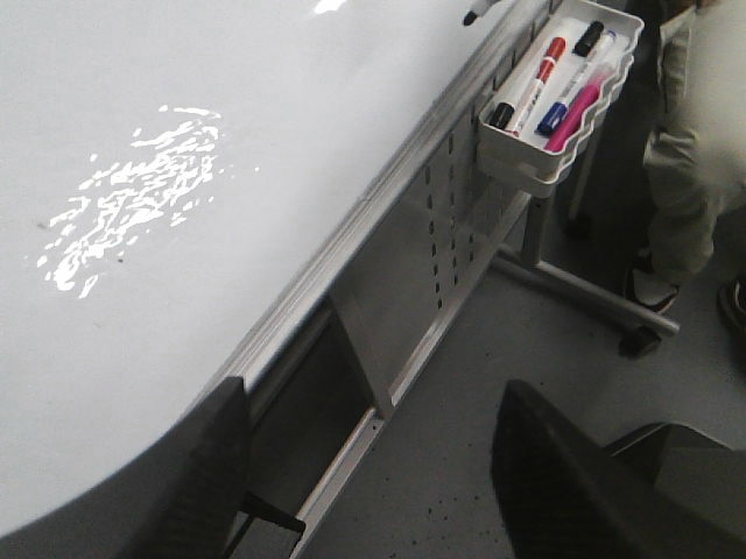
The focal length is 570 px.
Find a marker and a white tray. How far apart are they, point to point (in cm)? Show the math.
Marker: pixel (529, 98), depth: about 55.0 cm
White tray: pixel (519, 162), depth: about 53.8 cm
Difference across the image: about 6.4 cm
Depth difference = 55.0 - 53.8 = 1.2 cm
Straight-line distance = sqrt(difference across the image^2 + depth difference^2) = sqrt(6.4^2 + 1.2^2) = 6.5 cm
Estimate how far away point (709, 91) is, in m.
0.747
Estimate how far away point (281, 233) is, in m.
0.300
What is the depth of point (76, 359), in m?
0.248
